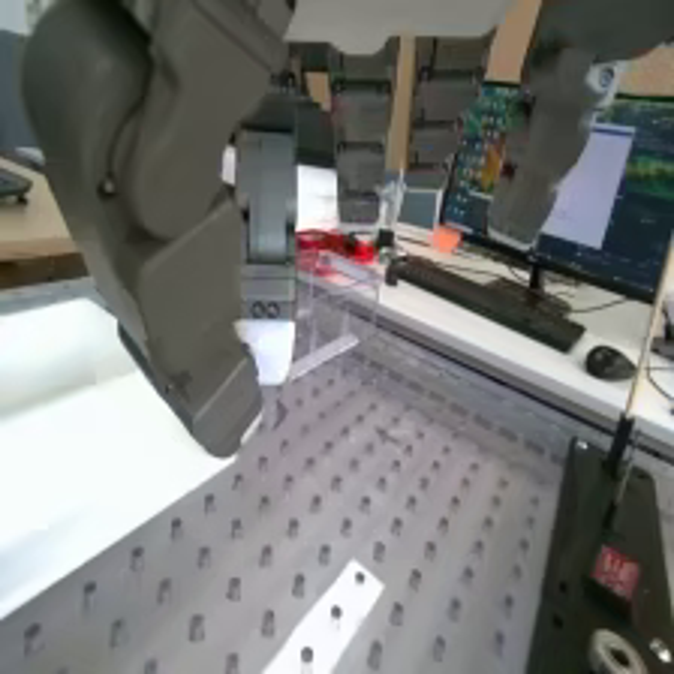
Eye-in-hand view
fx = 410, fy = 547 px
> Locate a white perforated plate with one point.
(338, 603)
